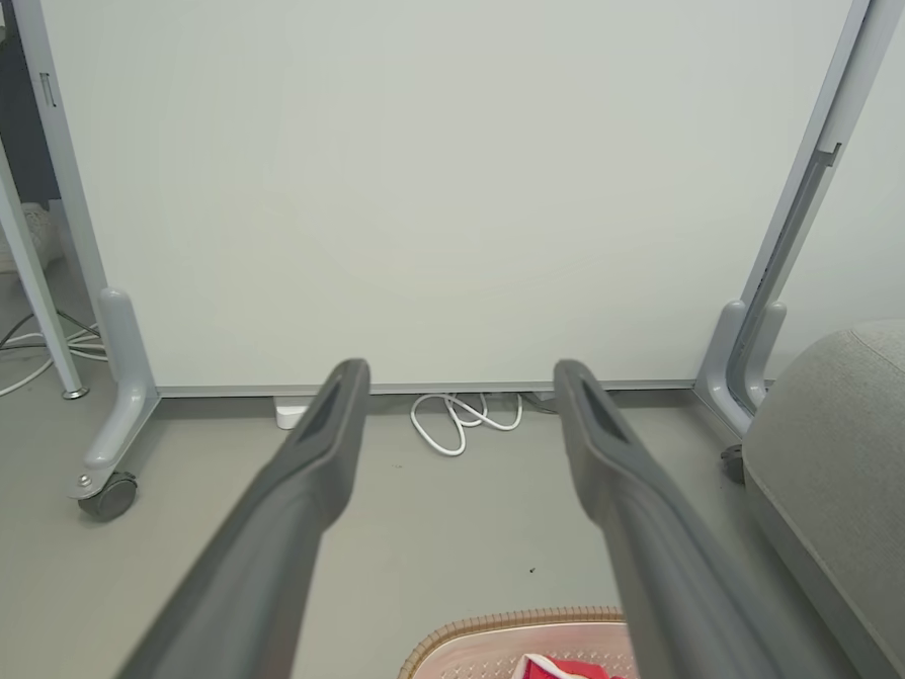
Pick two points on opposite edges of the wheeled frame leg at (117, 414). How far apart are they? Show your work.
Physical size ≈ 27.5 cm
Opposite edges: (101, 518), (134, 313)
Size in the image = √((134 − 101)² + (518 − 313)²) = 208 px
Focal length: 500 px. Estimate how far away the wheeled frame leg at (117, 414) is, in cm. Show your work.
Depth = focal length × physical size / size in the image = 500 × 27.5 / 208 = 66.1 cm
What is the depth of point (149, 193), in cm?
60.5
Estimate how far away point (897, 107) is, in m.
0.68
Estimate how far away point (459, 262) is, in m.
0.71
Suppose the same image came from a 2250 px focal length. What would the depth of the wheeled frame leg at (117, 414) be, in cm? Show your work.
Depth = focal length × physical size / size in the image = 2250 × 27.5 / 208 = 297.5 cm
